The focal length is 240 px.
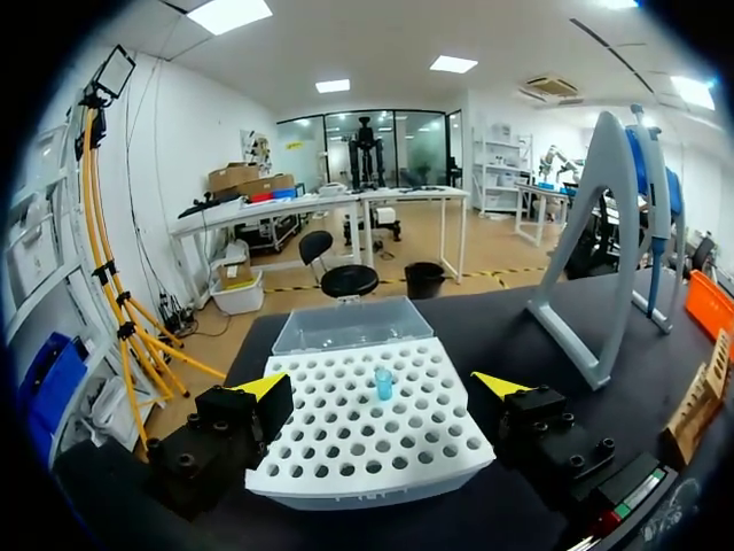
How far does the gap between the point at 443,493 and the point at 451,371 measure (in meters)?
0.094

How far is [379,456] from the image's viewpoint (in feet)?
0.329

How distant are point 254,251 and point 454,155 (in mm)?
4702

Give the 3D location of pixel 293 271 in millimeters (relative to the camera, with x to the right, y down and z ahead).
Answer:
(-857, -160, 2323)

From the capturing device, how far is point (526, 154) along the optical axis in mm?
3618

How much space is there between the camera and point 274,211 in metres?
1.442

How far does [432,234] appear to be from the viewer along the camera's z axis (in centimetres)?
311.3

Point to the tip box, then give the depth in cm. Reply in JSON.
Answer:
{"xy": [367, 449], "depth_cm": 10.4}

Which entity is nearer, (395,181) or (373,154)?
(373,154)

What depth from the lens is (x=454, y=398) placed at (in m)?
0.131

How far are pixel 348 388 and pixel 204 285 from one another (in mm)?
2579

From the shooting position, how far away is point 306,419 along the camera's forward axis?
0.397 feet

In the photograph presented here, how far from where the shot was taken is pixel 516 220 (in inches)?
121.31

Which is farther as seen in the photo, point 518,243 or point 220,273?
point 518,243

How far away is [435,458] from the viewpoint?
98mm

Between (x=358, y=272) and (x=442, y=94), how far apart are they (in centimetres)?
496.3

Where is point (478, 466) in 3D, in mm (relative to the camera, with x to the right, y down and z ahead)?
(51, 92, 92)
